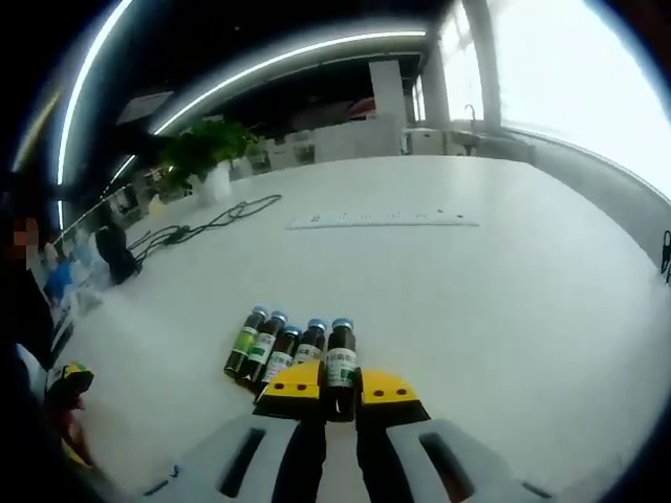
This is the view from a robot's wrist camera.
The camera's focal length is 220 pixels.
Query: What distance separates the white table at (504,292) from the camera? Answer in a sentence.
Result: The distance between the camera and the white table at (504,292) comes out to 6.6 inches.
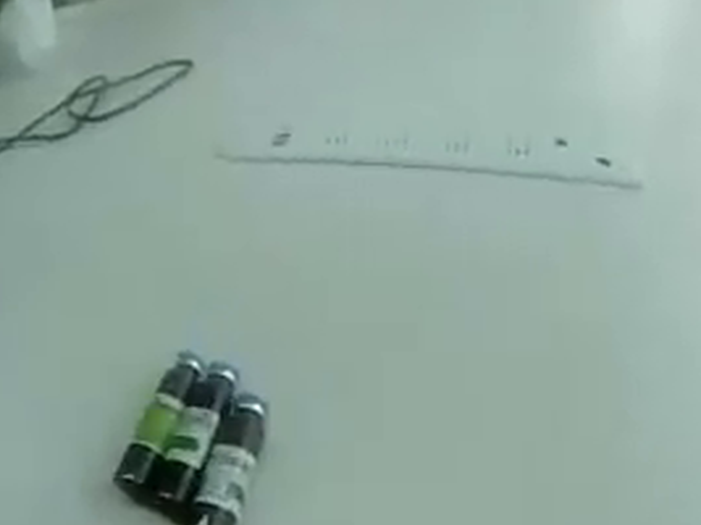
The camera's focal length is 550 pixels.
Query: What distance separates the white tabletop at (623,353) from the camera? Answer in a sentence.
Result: The distance between the camera and the white tabletop at (623,353) comes out to 9.3 inches.
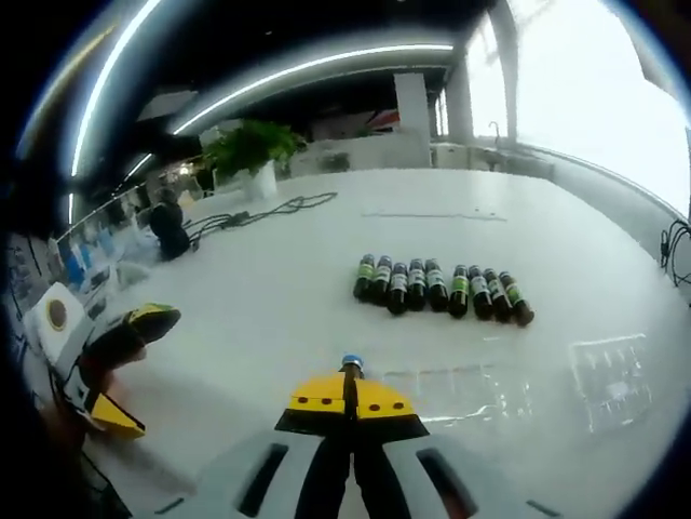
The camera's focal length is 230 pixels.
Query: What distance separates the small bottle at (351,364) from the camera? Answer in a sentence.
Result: The distance between the camera and the small bottle at (351,364) comes out to 5.7 inches.
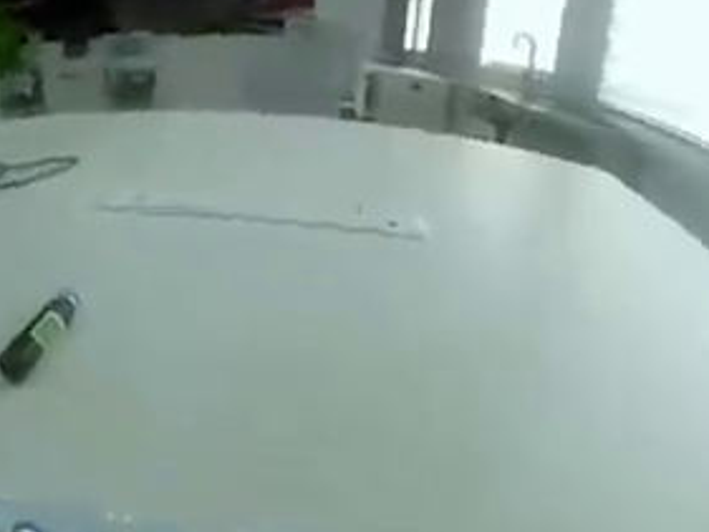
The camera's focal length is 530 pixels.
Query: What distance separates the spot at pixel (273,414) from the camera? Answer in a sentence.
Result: The distance between the camera and the spot at pixel (273,414) comes out to 9.0 inches.
